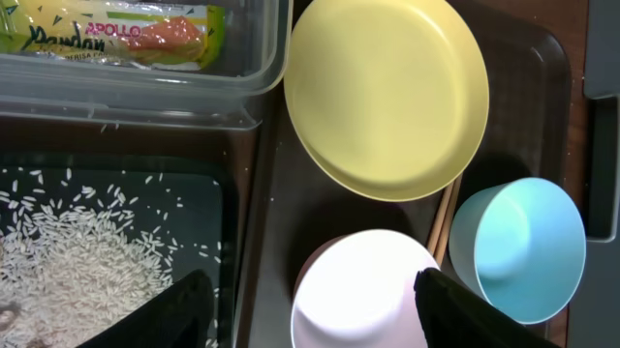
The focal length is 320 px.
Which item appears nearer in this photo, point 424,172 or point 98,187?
point 98,187

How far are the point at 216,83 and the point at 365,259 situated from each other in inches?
7.21

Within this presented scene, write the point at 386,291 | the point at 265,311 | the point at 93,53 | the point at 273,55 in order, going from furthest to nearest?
the point at 386,291 → the point at 265,311 → the point at 93,53 → the point at 273,55

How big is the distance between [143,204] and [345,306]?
0.568ft

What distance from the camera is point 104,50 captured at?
8.03 inches

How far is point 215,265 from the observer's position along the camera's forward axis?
0.23 m

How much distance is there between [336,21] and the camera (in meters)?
0.25

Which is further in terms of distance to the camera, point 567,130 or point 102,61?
point 567,130

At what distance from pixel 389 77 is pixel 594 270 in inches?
11.24

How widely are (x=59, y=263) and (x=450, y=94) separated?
1.075 ft

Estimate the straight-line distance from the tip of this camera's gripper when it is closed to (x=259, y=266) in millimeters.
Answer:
156

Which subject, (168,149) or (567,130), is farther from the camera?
(567,130)

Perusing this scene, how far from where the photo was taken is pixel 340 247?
0.818 ft

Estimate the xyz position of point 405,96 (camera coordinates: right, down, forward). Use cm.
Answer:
(8.1, -6.8, 27.4)

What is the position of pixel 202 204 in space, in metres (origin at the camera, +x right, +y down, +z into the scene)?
(-0.081, 0.022, 0.231)

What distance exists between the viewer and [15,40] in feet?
0.64

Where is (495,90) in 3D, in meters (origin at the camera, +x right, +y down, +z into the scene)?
(0.178, -0.082, 0.305)

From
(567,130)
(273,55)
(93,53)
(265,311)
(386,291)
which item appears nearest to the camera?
(273,55)

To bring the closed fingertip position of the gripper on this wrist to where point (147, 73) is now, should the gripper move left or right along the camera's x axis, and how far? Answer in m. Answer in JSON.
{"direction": "left", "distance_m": 0.069}

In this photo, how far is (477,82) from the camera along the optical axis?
0.899 feet

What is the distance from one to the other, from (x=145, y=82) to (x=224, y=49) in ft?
0.35

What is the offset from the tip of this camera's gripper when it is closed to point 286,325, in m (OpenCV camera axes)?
(-0.020, 0.085, 0.151)

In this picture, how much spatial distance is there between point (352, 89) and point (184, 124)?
13.5cm

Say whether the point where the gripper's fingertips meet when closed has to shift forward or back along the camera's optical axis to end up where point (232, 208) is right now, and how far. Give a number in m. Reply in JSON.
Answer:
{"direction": "forward", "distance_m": 0.139}

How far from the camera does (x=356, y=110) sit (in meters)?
0.26

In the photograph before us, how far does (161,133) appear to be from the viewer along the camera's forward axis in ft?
0.73

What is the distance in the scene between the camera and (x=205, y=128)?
0.755ft
